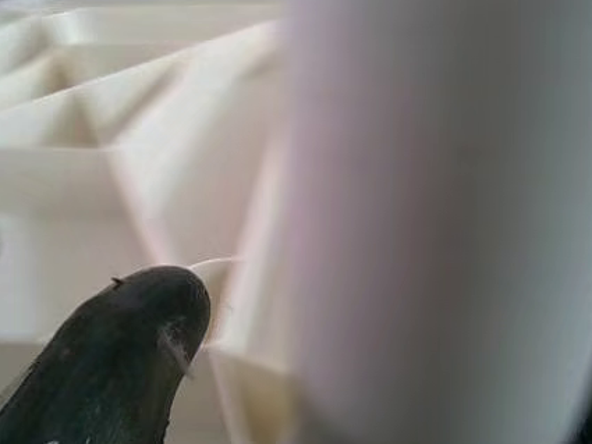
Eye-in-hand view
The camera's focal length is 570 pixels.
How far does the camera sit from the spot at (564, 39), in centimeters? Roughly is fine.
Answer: 5
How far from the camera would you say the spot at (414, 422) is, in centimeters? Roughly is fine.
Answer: 6
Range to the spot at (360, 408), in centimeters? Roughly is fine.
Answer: 6
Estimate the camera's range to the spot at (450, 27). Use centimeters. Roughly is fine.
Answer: 5
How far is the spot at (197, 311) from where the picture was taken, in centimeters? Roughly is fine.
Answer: 9
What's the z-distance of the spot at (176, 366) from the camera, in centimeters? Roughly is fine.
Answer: 8
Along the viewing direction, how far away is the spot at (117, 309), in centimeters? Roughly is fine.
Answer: 8
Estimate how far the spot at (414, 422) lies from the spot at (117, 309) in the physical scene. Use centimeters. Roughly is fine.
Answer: 4
